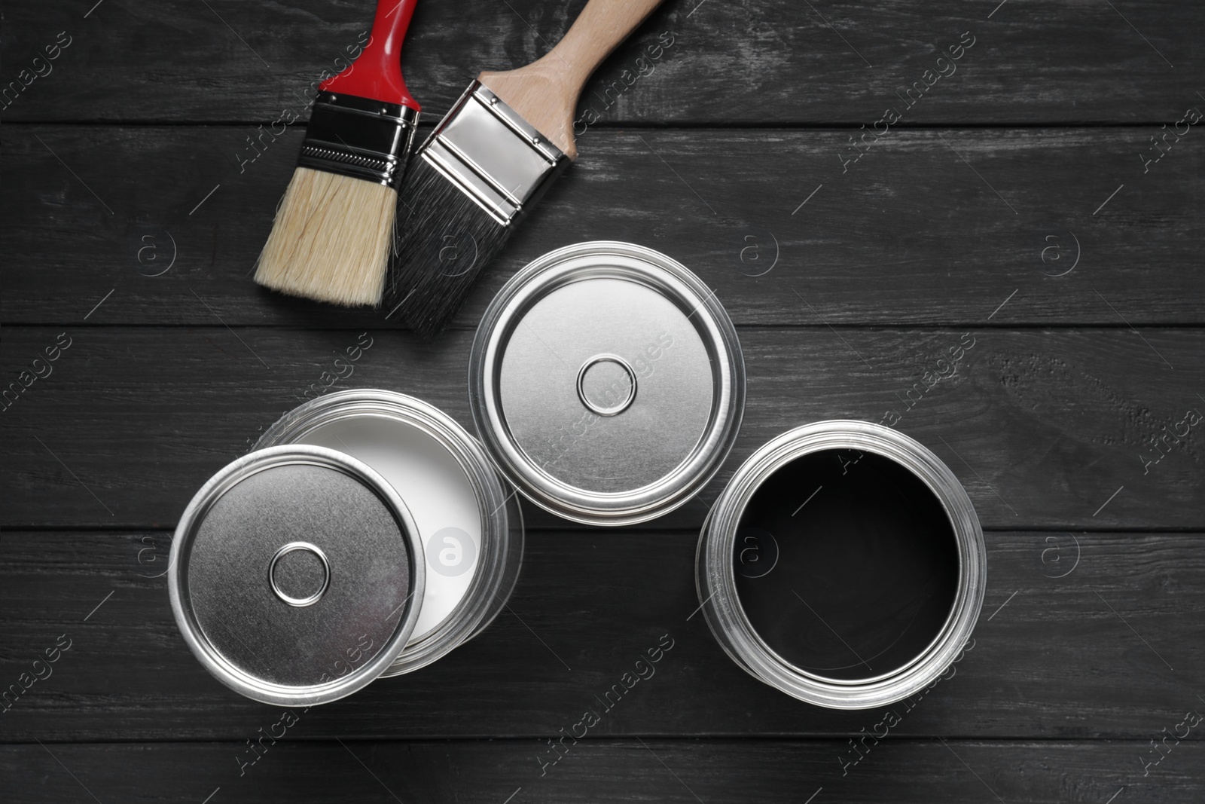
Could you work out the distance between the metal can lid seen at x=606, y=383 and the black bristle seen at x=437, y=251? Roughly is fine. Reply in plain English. Just about 10 centimetres.
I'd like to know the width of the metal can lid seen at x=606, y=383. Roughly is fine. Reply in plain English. Around 11 centimetres, I'd say.
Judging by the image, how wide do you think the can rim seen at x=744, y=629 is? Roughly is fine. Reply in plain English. That'd be about 11 centimetres.
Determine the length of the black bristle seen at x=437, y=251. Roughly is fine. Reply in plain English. Best guess, 7 centimetres.
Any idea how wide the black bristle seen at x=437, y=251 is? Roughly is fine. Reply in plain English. My estimate is 4 centimetres.
